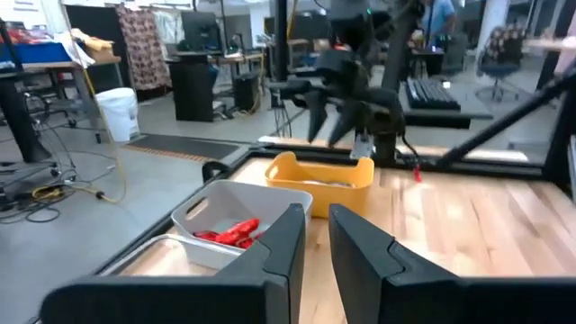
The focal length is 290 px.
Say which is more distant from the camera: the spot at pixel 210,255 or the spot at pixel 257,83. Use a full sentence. Comparing how far the spot at pixel 210,255 and the spot at pixel 257,83 are from the camera, the farther is the spot at pixel 257,83.
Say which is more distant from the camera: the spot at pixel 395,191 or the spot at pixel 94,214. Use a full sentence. Comparing how far the spot at pixel 395,191 and the spot at pixel 94,214 are from the camera, the farther is the spot at pixel 94,214.
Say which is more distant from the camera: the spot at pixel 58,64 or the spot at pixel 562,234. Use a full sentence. Comparing how far the spot at pixel 58,64 and the spot at pixel 562,234 are from the camera, the farther is the spot at pixel 58,64.
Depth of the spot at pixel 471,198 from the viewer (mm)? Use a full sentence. The estimated depth of the spot at pixel 471,198 from the camera is 589 mm.
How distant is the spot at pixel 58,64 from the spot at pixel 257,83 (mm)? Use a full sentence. The 3D distance between the spot at pixel 257,83 and the spot at pixel 58,64 comes to 2593 mm.
